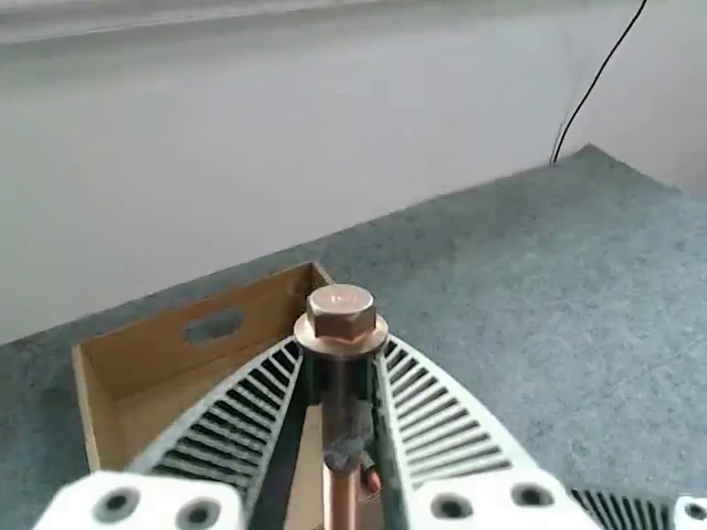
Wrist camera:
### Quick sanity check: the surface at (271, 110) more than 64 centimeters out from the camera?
no

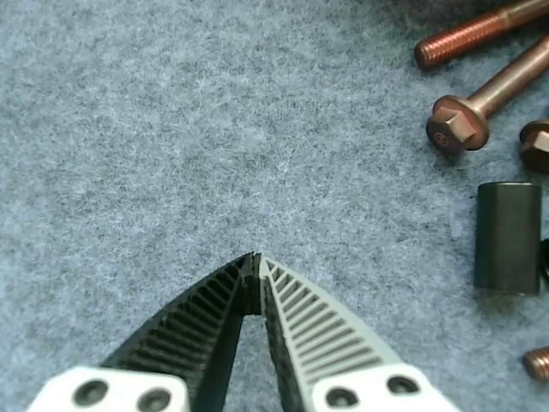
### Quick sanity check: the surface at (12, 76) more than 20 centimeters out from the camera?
no

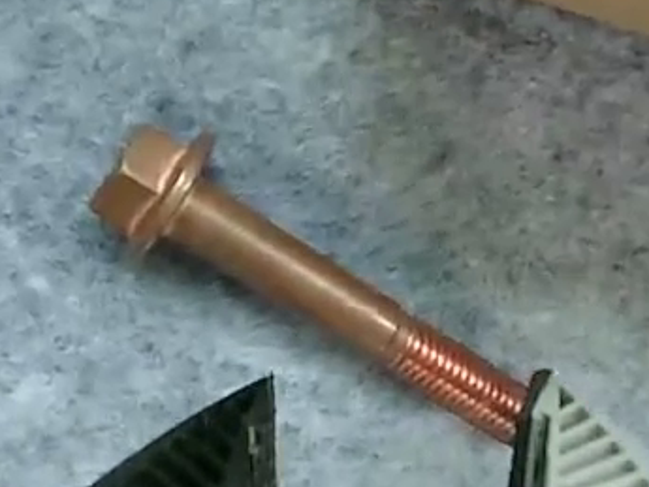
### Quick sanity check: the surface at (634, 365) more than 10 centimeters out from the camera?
yes

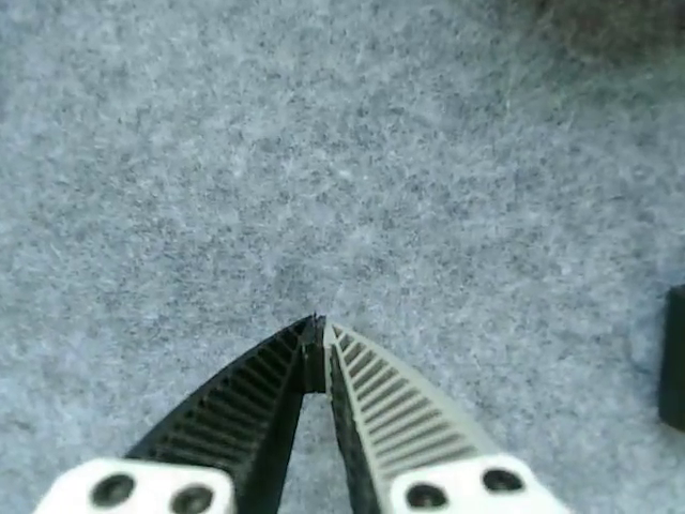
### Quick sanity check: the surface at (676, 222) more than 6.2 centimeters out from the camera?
yes

